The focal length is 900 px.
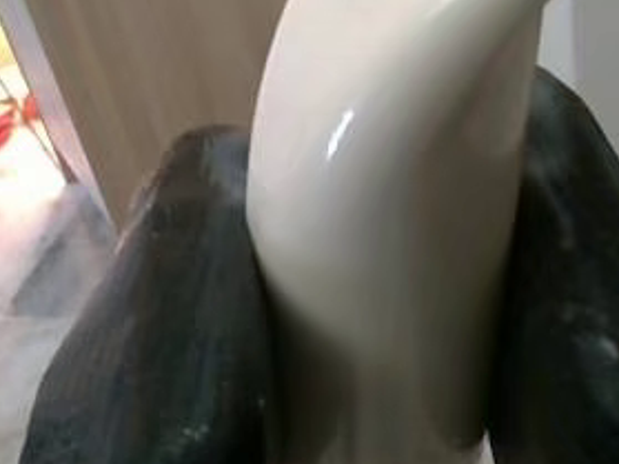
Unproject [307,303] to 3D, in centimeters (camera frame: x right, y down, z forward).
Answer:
(0.0, 0.5, 6.8)

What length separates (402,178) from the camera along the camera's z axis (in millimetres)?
59

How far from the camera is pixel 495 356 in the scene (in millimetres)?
75

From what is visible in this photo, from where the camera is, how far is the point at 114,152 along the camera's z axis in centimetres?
120.8

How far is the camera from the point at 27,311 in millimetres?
1347

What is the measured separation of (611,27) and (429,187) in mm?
942

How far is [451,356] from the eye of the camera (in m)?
0.072

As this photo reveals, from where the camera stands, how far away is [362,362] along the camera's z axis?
0.071m

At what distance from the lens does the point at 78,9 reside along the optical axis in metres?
1.087

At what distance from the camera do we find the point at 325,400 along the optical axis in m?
0.075

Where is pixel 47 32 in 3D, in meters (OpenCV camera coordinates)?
(-0.322, -0.246, 1.078)

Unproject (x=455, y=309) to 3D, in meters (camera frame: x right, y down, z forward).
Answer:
(0.011, 0.006, 0.068)

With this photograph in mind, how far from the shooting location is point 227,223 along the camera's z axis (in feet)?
0.228
